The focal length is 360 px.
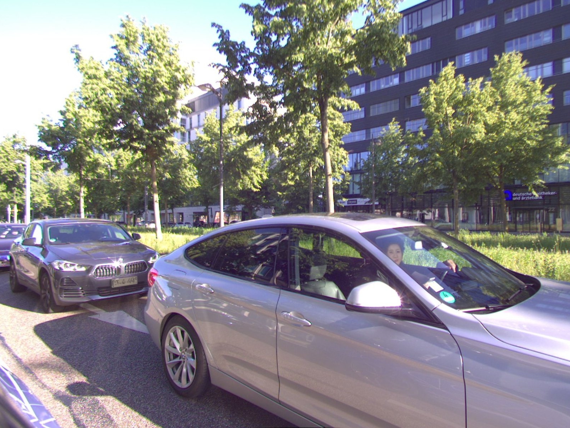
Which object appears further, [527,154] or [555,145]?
[527,154]

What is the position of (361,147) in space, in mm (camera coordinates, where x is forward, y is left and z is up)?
(50528, -11040, 9324)

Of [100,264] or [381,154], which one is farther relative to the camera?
[381,154]

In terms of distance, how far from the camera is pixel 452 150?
59.0ft

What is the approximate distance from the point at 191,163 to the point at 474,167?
923 inches

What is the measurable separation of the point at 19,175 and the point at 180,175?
15243mm

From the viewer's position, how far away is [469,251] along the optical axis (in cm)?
273

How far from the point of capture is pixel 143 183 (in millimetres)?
39795

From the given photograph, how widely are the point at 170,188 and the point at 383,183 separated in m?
21.7

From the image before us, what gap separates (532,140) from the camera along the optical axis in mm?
25943

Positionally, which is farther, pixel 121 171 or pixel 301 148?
pixel 121 171

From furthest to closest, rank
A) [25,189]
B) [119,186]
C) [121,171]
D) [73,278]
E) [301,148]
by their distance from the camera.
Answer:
[119,186]
[121,171]
[25,189]
[301,148]
[73,278]

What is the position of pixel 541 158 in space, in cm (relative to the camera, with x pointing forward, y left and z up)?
(2394, -1784, 374)

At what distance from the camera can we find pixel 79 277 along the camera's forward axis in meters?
5.65

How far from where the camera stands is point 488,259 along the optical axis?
108 inches

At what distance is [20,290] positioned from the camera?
7.72 meters

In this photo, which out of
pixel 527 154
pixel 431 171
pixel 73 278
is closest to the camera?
pixel 73 278

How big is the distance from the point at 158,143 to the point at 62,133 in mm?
10929

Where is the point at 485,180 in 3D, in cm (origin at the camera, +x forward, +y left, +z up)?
(2617, -1509, 247)

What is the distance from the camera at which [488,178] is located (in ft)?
89.1

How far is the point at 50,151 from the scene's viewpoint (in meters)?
23.1

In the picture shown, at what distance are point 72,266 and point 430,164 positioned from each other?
55.2ft

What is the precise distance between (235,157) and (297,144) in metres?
6.46
